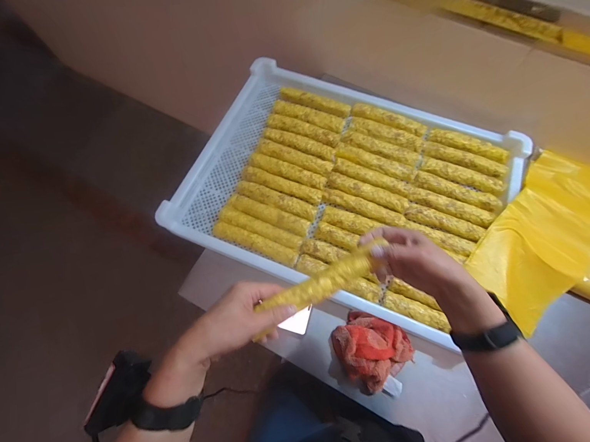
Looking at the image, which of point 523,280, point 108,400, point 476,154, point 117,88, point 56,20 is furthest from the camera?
point 117,88

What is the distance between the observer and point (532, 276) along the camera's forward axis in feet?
1.96

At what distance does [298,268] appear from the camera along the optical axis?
599 millimetres

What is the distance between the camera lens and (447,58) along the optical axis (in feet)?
2.27

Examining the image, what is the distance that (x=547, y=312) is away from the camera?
594 mm

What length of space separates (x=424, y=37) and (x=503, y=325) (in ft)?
2.35

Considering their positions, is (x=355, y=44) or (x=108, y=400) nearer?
(x=108, y=400)

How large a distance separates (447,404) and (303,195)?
21.05 inches

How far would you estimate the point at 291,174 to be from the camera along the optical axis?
67.7cm

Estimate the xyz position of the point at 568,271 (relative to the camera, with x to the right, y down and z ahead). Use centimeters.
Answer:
(62.4, 11.6, 59.1)

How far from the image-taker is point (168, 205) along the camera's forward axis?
0.62 metres

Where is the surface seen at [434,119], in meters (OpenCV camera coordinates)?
(0.392, -0.285, 0.728)

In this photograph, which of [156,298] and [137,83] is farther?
[137,83]

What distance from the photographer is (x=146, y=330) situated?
4.682 feet

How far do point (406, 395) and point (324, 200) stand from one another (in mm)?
467

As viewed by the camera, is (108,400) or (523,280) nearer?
(108,400)

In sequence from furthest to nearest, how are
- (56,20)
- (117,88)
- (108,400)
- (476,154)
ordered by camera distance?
(117,88) → (56,20) → (476,154) → (108,400)

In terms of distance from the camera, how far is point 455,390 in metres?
0.51

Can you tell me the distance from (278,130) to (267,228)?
286mm

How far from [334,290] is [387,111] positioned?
613 millimetres

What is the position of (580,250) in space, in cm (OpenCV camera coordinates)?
(66.9, 6.8, 60.6)

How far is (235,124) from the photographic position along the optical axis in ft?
2.50

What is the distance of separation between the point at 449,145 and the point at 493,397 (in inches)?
24.56
